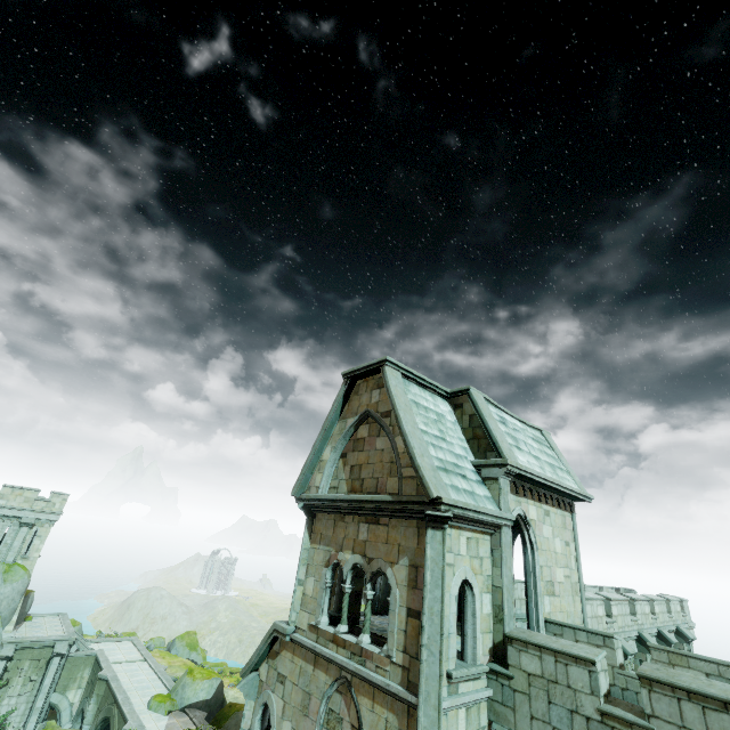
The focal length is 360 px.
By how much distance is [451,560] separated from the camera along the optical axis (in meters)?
9.47

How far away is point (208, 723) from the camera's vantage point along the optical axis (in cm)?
2347

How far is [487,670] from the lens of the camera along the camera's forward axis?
29.8 feet

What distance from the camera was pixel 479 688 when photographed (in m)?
9.03

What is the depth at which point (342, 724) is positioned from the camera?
9336mm

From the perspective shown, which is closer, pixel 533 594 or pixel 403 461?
pixel 403 461

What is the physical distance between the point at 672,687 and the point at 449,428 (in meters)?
7.66

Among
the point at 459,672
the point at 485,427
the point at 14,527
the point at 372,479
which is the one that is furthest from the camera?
the point at 14,527

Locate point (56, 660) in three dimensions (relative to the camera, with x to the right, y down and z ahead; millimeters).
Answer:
(-25412, 24379, 30062)

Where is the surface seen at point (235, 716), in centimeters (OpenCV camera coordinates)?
(-903, 2454, 2545)

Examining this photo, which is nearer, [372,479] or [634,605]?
[372,479]

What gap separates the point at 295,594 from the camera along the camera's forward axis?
12.2 meters

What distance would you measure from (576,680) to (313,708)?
6.94 meters

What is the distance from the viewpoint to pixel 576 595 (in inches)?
536

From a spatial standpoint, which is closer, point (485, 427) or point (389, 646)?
point (389, 646)

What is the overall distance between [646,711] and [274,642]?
10218 millimetres

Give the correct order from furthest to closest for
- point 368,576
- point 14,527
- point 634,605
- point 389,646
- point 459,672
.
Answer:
point 14,527
point 634,605
point 368,576
point 389,646
point 459,672

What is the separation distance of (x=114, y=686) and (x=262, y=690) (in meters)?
24.6

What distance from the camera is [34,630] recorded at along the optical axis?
31.9m

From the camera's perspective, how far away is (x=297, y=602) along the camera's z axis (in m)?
12.1

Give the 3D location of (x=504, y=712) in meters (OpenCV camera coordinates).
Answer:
(3.34, 8.31, 8.73)

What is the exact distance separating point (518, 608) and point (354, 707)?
10723 mm

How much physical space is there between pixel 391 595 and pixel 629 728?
5188mm
